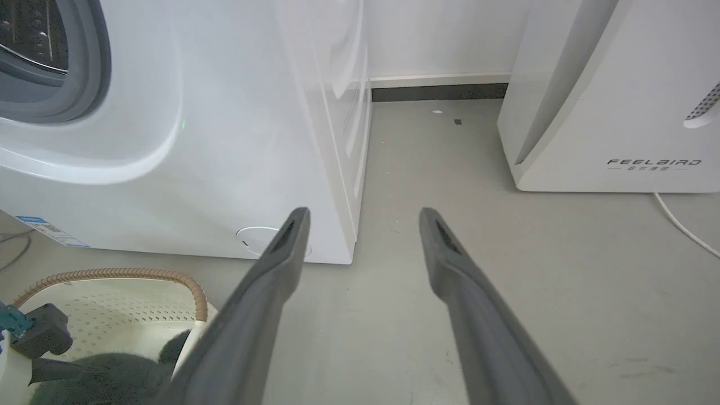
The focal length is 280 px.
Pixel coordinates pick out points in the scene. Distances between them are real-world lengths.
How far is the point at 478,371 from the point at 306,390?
0.407 m

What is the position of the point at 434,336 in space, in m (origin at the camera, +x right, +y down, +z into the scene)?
(0.114, 0.205, 0.412)

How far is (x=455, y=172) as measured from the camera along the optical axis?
606mm

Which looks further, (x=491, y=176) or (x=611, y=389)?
(x=491, y=176)

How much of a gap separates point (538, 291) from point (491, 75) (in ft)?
1.765

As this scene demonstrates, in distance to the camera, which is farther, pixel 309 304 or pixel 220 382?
pixel 309 304

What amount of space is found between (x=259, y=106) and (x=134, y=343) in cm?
47.6

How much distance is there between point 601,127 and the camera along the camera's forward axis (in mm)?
391

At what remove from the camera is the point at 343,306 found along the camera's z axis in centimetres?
45.0

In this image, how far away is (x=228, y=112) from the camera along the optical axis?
234 mm

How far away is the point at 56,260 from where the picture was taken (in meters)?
0.570

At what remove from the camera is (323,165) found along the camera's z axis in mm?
278

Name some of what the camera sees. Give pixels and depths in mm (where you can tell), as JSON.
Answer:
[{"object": "white cord", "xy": [680, 221]}, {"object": "grey gasket", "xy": [90, 79], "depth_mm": 242}, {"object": "white wall", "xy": [444, 34], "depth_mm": 644}, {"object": "round cover", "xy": [256, 239], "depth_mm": 421}, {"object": "blue-and-white label", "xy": [51, 230], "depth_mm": 491}, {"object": "dark baseboard", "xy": [439, 91], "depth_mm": 759}]

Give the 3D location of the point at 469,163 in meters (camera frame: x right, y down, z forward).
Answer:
(0.249, -0.082, 0.617)

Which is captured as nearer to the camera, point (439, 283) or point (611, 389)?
point (439, 283)

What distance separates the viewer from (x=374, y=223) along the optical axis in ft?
1.782

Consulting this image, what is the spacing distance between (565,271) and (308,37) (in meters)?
0.511

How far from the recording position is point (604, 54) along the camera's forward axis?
1.023 feet
